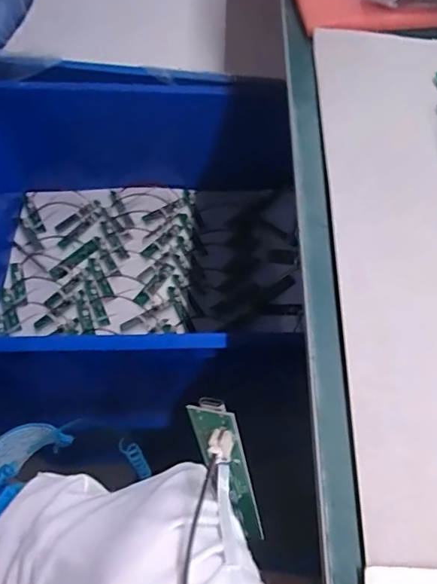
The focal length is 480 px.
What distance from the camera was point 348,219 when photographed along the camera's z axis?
351mm

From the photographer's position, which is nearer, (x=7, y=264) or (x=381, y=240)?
(x=381, y=240)

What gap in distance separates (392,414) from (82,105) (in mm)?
663

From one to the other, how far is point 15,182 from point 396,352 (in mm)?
777

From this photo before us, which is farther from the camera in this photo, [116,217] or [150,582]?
[116,217]

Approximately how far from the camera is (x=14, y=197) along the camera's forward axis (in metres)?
0.879

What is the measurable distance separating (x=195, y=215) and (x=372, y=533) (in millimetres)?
645

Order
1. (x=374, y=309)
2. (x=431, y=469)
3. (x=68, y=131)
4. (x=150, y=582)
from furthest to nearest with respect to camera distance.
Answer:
(x=68, y=131) → (x=374, y=309) → (x=431, y=469) → (x=150, y=582)

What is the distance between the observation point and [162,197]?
839mm

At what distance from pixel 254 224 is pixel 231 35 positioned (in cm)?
37.7

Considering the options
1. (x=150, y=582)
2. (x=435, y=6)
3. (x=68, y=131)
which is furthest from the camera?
(x=68, y=131)

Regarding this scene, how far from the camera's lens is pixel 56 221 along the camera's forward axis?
839 mm

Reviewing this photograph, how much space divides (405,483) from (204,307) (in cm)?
51.2

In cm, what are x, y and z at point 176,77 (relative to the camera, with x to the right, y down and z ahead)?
(-5.9, -31.6, 71.7)

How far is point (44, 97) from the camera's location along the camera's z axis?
28.95 inches

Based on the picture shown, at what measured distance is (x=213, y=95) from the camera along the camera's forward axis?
2.418 feet

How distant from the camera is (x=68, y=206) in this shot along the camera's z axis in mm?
844

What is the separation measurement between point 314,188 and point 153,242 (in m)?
0.469

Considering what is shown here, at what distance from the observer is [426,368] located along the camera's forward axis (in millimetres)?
292

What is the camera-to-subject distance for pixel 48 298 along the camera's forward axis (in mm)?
760

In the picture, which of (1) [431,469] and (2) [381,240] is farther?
(2) [381,240]

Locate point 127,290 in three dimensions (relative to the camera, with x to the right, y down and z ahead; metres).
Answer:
(-0.134, -0.003, 0.751)

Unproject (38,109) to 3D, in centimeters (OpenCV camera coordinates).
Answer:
(-26.4, -27.3, 75.6)
